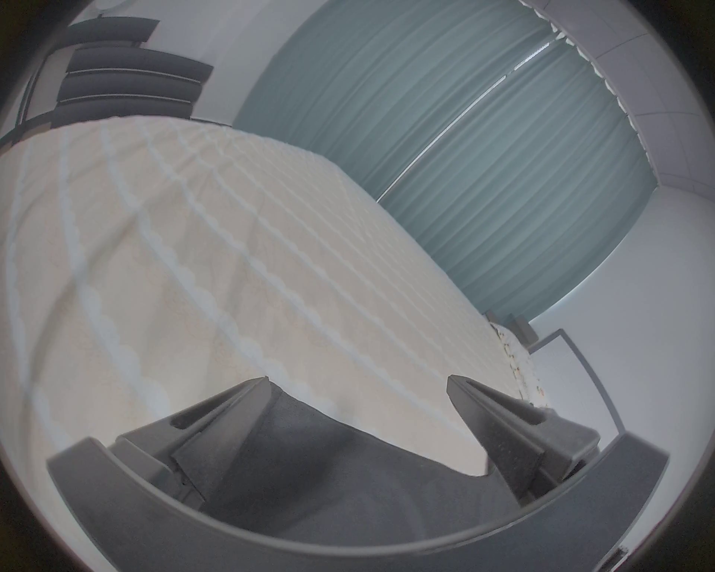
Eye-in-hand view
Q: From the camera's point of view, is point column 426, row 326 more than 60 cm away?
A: no
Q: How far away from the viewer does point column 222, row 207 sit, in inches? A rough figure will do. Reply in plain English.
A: The distance between the lens and point column 222, row 207 is 8 in.
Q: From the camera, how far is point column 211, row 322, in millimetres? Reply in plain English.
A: Measured from the camera, point column 211, row 322 is 131 mm away.
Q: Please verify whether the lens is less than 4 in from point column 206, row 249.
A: no
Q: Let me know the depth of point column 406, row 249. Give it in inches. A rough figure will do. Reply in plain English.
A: Along the camera's viewing axis, point column 406, row 249 is 29 in out.
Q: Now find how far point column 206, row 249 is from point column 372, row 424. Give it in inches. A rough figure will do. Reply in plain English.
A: Taking depth into account, point column 372, row 424 and point column 206, row 249 are 10 in apart.
